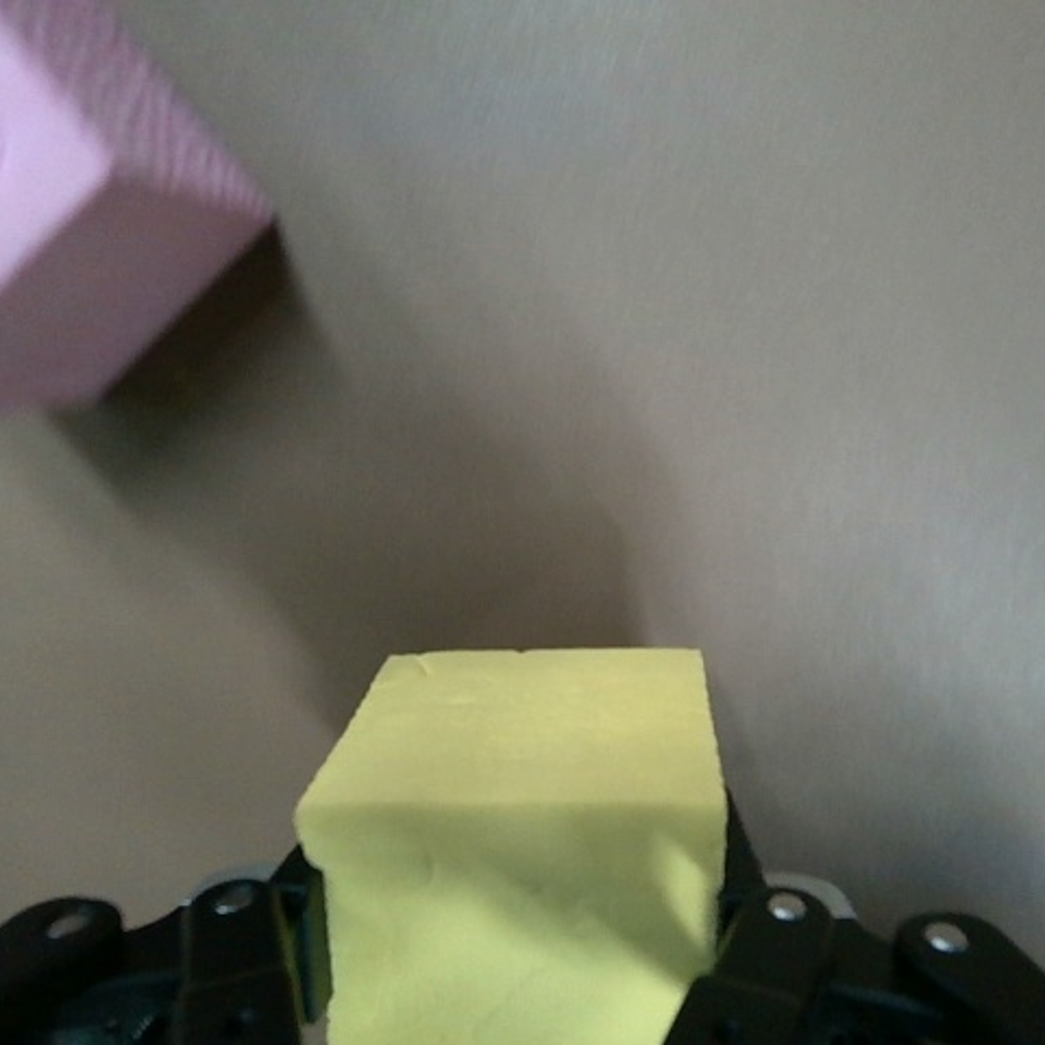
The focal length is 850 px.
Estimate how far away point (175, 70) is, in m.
0.179
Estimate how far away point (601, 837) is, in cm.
11.7
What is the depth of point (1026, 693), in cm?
19.9
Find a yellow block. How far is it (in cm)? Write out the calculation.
Location: (512, 815)
Edge pixels: (303, 846), (723, 846)
Size in the image = 723 - 303 = 420 px
True size ≈ 6.1 cm
Depth = focal length × true size / size in the image = 850 × 6.1 / 420 = 12.3 cm
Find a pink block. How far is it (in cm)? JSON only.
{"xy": [64, 201], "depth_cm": 12.8}
